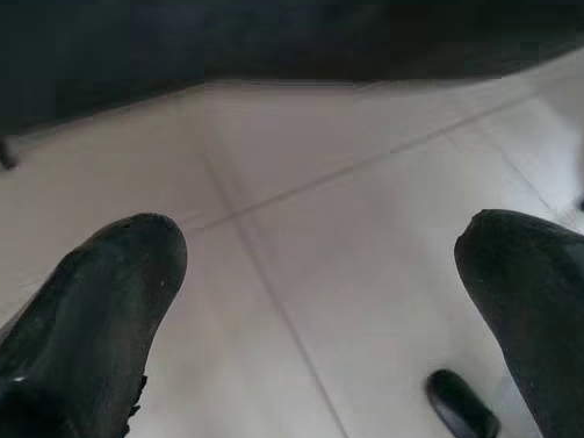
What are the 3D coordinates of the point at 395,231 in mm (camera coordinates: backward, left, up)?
(-813, -175, -21)

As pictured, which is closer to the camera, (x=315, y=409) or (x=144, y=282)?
(x=144, y=282)

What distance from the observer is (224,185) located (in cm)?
83.3

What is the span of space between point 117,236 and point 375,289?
0.740 metres

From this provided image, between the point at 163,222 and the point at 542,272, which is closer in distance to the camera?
the point at 542,272

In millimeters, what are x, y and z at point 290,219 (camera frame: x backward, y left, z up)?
(-820, 3, 0)

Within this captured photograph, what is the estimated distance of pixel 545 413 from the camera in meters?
0.076

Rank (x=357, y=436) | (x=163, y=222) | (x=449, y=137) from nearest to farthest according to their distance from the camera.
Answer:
1. (x=163, y=222)
2. (x=357, y=436)
3. (x=449, y=137)

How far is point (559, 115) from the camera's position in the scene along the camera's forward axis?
35.87 inches

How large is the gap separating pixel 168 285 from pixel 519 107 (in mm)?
978

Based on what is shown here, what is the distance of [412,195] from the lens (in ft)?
2.723

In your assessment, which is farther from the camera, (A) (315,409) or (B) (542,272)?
(A) (315,409)

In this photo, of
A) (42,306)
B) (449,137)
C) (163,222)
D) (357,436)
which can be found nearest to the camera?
(42,306)

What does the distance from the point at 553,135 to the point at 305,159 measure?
0.467m

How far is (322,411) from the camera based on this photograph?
2.369 feet

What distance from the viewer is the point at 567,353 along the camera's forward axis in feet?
0.229

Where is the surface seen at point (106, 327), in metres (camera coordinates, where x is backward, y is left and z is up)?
(-0.068, 0.027, -0.016)

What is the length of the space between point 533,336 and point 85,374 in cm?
6.9

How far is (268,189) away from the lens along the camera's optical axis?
2.741 feet

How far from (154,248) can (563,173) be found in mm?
918

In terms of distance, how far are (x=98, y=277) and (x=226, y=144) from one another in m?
0.816

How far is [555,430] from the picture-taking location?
73 millimetres

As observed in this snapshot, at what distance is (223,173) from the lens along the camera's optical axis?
84.3 cm
